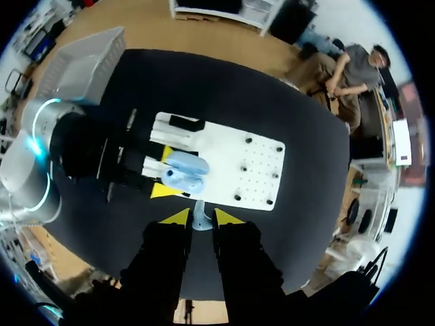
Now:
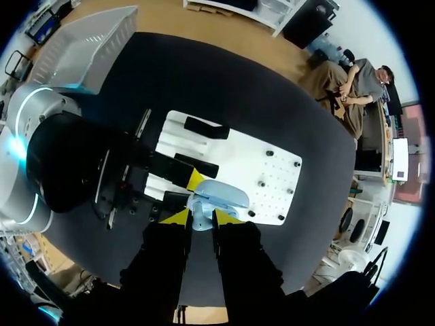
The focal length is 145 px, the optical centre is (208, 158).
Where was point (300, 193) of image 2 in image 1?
[287, 178]
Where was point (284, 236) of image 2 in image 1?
[277, 224]
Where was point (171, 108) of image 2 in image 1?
[159, 110]
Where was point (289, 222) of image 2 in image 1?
[279, 207]
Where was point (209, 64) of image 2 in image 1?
[189, 69]
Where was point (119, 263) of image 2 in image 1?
[120, 254]
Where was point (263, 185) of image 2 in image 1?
[245, 170]
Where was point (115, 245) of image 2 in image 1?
[116, 235]
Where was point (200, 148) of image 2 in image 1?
[184, 140]
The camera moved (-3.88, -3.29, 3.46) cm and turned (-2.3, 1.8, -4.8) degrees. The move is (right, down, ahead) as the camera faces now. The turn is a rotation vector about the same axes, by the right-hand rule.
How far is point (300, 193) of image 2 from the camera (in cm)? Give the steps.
Same point in image 1: (287, 178)
Lens distortion: too large to triangulate
Estimated depth: about 28.3 cm
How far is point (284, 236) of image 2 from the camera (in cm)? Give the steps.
Same point in image 1: (277, 224)
Lens distortion: too large to triangulate
Estimated depth: about 27.9 cm
